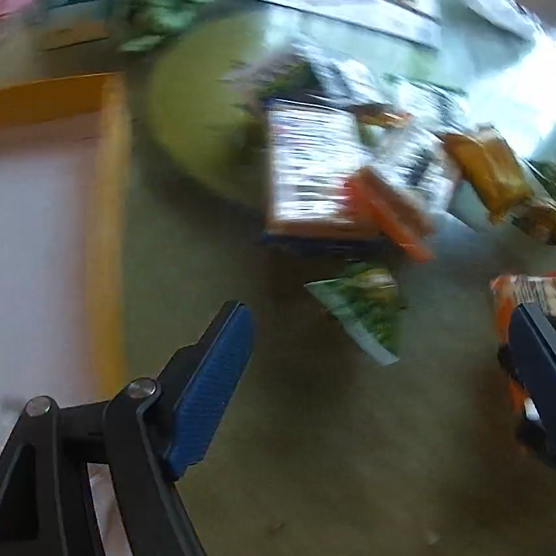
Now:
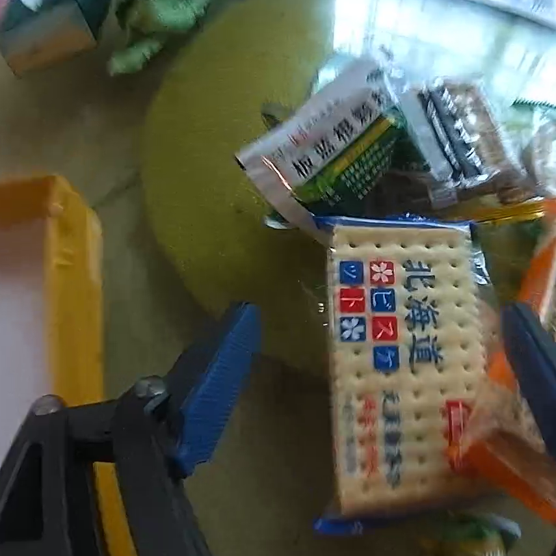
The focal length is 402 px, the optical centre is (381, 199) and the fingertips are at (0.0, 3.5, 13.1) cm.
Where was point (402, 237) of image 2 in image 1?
[311, 110]
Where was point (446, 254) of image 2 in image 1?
[336, 119]
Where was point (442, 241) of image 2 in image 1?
[333, 113]
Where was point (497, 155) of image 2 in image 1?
[374, 92]
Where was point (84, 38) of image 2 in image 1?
[100, 29]
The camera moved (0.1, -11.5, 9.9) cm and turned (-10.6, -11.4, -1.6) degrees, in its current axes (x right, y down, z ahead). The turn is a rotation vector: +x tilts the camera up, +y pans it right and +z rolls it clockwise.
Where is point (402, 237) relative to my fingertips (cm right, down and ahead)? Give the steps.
Same point in image 1: (311, 110)
Lens distortion: small
With the camera's turn undone = (311, 110) rotated by (10.6, 11.4, 1.6) degrees = (394, 28)
Parallax in y = 28 - 237 = -209 px
Pixels from centre = 28 - 199 = -171 px
Depth = (focal length × move down - pixels from centre × move ahead) / parallax = (402 × (-11.5) - (-171) × 9.9) / (-209) = (-4623 - (-1692.9)) / (-209) = -2930.1 / (-209) = 14.0 cm
Right of the camera = (x - centre x) × depth / focal length = (402 - 381) × 14.0 / 402 = 0.7 cm
Down from the camera = (y - centre y) × depth / focal length = (237 - 199) × 14.0 / 402 = 1.3 cm
Offset = (right, down, depth) - fingertips = (0.7, 1.3, 14.0) - (0.0, 3.5, 13.1) = (0.7, -2.2, 0.9) cm
Between the fingers? no
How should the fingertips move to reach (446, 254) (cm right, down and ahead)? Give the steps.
Same point in image 1: (336, 119)
Lens distortion: small
With the camera's turn undone = (336, 119) rotated by (10.6, 11.4, 1.6) degrees = (420, 38)
Parallax in y = 38 - 254 = -216 px
Pixels from centre = 38 - 199 = -161 px
Depth = (focal length × move down - pixels from centre × move ahead) / parallax = (402 × (-11.5) - (-161) × 9.9) / (-216) = (-4623 - (-1593.9)) / (-216) = -3029.1 / (-216) = 14.0 cm
Right of the camera = (x - centre x) × depth / focal length = (446 - 381) × 14.0 / 402 = 2.3 cm
Down from the camera = (y - centre y) × depth / focal length = (254 - 199) × 14.0 / 402 = 1.9 cm
Offset = (right, down, depth) - fingertips = (2.3, 1.9, 14.0) - (0.0, 3.5, 13.1) = (2.3, -1.6, 0.9) cm
Between the fingers? maybe
